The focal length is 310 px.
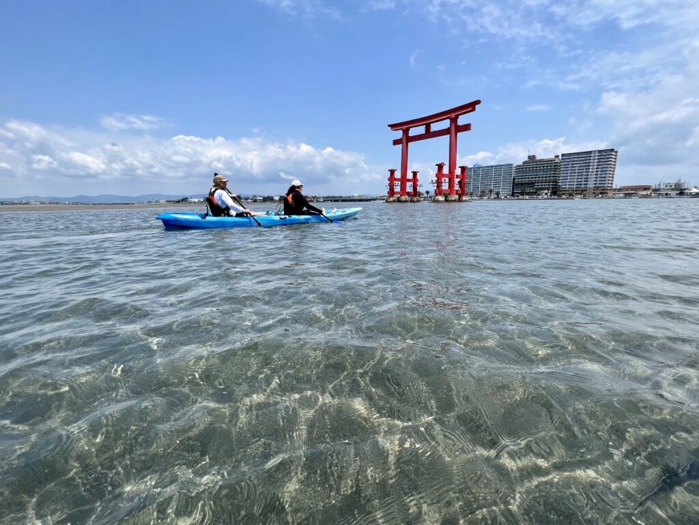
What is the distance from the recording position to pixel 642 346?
2500mm

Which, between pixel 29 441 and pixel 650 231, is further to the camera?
pixel 650 231

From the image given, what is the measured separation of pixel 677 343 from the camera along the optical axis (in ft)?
8.35

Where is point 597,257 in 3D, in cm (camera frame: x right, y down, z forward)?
(482, -10, 593)

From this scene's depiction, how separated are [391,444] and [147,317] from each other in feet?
9.19

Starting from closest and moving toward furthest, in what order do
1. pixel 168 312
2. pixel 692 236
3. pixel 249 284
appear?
pixel 168 312 → pixel 249 284 → pixel 692 236

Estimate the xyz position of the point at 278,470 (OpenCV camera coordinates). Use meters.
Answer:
(-0.34, 0.99, 1.45)

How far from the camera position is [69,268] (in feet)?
17.8

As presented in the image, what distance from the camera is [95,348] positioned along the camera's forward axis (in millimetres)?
2549

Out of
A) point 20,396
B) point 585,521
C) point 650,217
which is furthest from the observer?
point 650,217

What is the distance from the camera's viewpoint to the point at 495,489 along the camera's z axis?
1.37m

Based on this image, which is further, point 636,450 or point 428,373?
point 428,373

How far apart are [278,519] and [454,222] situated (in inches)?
578

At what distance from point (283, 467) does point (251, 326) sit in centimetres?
165

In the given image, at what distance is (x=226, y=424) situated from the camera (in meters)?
1.73

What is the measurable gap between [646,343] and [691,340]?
432mm

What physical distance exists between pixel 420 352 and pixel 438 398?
1.76 ft

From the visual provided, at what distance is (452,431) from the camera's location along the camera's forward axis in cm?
169

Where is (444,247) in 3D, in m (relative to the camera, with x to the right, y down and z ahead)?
(2.27, -0.37, 7.33)

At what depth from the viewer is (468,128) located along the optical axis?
37.4 m

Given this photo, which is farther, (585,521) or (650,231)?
(650,231)

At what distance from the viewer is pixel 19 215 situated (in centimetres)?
2302

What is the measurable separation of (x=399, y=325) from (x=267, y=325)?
4.22 feet
